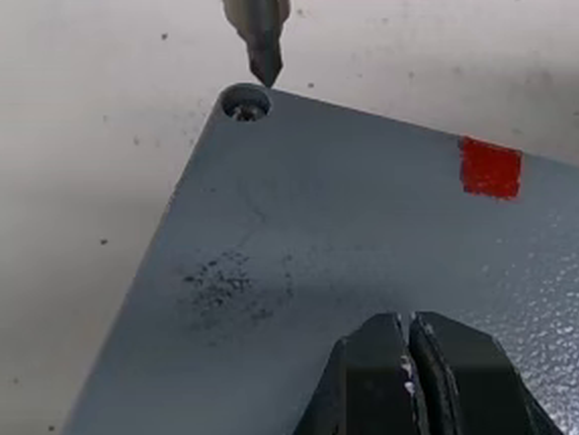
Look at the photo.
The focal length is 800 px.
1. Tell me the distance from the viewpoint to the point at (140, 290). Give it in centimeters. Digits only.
10.5
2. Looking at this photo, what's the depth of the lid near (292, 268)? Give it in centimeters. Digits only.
10.9
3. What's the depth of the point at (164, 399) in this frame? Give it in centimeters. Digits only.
9.7
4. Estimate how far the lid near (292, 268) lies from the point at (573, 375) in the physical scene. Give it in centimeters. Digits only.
4.0
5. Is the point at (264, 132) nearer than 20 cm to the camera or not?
Yes.
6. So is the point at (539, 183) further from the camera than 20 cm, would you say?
No.
